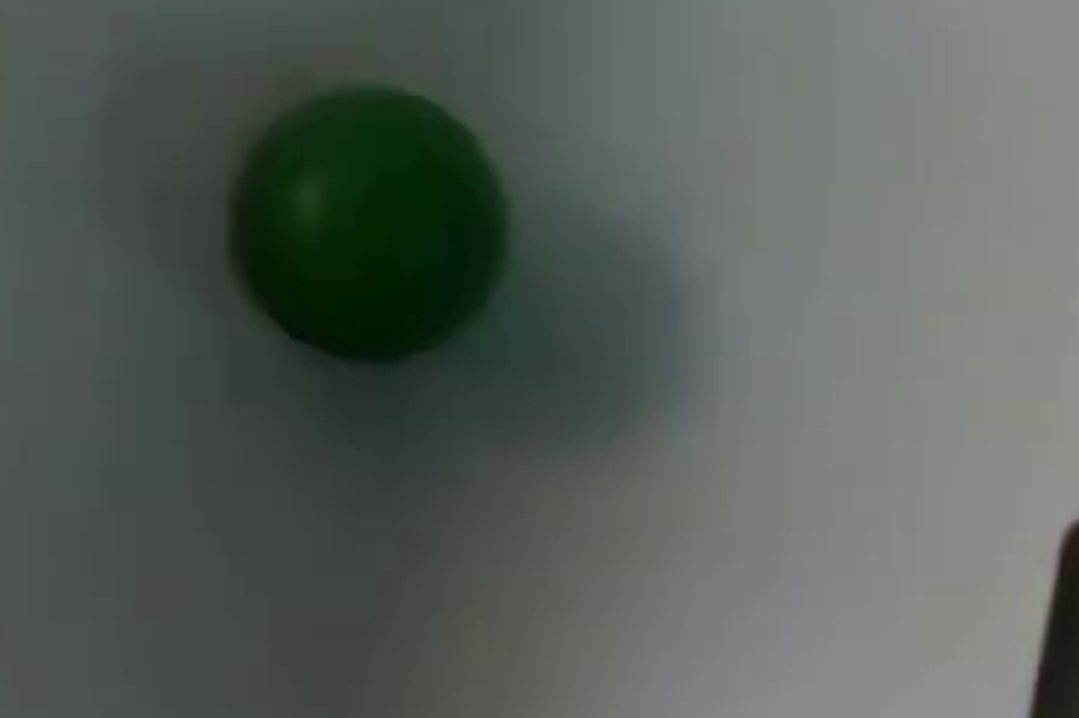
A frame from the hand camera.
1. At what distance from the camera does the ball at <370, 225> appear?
Maybe 25.1 cm.
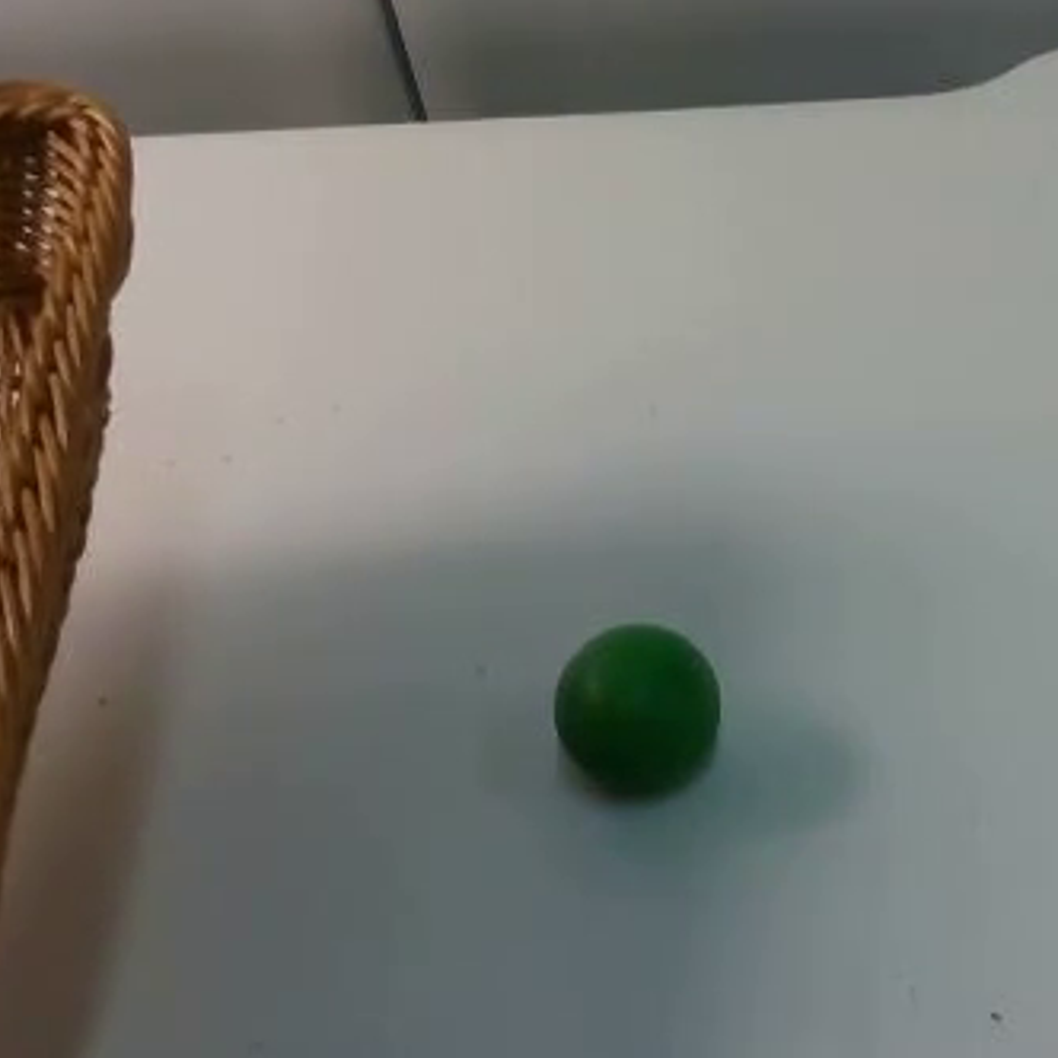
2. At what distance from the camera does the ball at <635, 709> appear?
Maybe 50.0 cm.
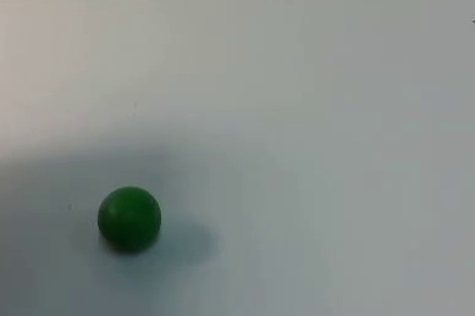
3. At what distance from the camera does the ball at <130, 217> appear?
Maybe 50.0 cm.
